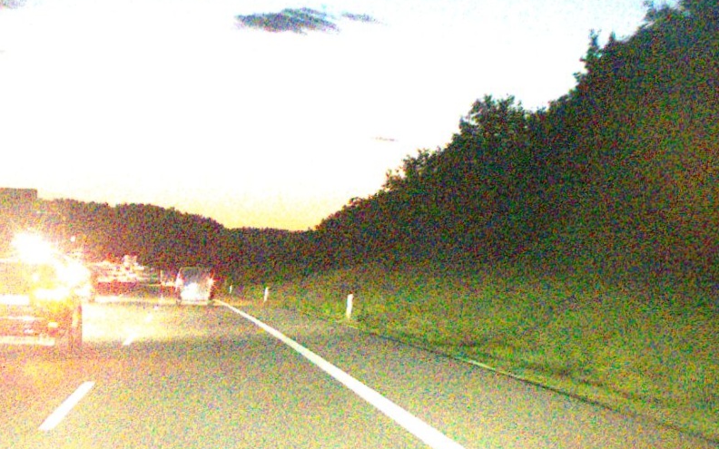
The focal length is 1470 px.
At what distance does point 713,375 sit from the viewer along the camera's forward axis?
22194 mm

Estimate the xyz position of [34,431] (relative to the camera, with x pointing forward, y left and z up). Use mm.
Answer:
(14023, 3162, -1923)

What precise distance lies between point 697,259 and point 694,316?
15.9 ft

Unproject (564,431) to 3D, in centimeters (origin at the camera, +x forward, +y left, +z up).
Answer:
(1528, -210, -204)

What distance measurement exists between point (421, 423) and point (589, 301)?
23.8m

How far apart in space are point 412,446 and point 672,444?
256 cm

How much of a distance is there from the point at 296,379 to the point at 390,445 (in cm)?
844

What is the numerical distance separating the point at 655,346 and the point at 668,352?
1182 mm

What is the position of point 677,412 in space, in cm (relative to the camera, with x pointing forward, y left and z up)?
(1815, -384, -218)

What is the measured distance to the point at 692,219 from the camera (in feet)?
129

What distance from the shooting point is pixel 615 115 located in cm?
7594

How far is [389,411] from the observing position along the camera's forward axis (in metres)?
17.2

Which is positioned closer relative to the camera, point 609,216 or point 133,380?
point 133,380

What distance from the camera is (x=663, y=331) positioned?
31142 mm

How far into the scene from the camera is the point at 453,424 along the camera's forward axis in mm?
15819

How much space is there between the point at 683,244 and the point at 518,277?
11039mm

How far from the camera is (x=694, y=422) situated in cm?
1693

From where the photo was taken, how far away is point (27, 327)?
23885 mm

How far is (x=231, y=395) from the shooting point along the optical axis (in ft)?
61.9
